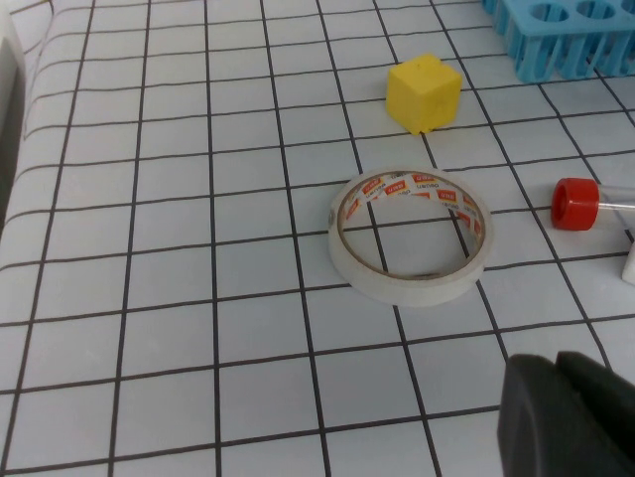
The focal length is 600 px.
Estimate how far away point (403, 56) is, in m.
0.50
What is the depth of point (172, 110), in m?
0.46
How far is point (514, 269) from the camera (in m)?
0.35
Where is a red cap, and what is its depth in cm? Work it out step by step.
Location: (576, 196)
Edges: (575, 178), (575, 230)
Apparent size = 230 - 178 = 52 px
Physical size ≈ 3.1 cm
Depth = focal length × physical size / apparent size = 600 × 3.1 / 52 = 35.8 cm
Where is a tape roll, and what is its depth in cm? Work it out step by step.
Location: (433, 288)
Edges: (328, 236), (492, 236)
Apparent size = 492 - 328 = 164 px
Physical size ≈ 9.4 cm
Depth = focal length × physical size / apparent size = 600 × 9.4 / 164 = 34.4 cm
